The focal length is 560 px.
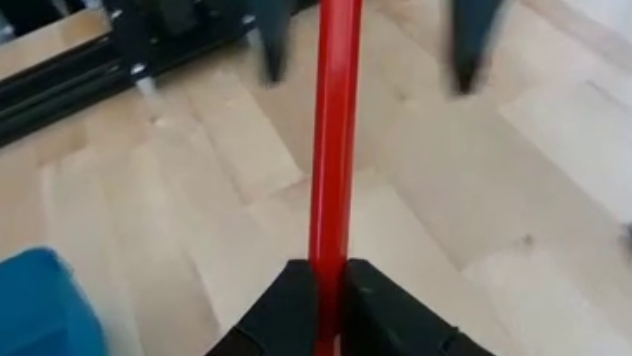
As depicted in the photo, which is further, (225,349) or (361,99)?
(361,99)

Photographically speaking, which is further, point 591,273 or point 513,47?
point 513,47

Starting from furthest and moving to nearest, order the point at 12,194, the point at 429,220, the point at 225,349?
the point at 12,194, the point at 429,220, the point at 225,349

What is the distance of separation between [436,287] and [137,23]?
1.202 ft

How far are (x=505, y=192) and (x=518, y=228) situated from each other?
0.092ft

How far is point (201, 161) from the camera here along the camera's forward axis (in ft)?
1.387

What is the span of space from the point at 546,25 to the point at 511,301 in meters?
0.250

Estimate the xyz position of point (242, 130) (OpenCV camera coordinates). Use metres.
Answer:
(-0.058, -0.037, 0.438)

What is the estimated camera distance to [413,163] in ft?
1.267

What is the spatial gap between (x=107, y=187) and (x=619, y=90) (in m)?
0.375

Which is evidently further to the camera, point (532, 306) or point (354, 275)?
point (532, 306)

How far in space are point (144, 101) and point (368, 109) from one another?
199mm

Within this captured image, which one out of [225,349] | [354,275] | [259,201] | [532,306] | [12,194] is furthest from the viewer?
[12,194]

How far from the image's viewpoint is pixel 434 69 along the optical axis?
0.445m

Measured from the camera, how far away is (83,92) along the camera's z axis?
48.7cm

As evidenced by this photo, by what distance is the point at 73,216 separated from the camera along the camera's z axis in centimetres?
40.9

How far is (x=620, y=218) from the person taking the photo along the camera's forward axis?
1.095 feet

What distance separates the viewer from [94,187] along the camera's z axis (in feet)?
1.391

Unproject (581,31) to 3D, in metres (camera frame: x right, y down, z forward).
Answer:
(0.202, -0.112, 0.444)

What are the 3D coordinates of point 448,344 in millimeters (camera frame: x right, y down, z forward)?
(17, 21, 71)

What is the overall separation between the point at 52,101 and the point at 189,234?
0.211 m

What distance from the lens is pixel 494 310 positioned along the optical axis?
1.015 feet

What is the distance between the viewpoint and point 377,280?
0.095 metres
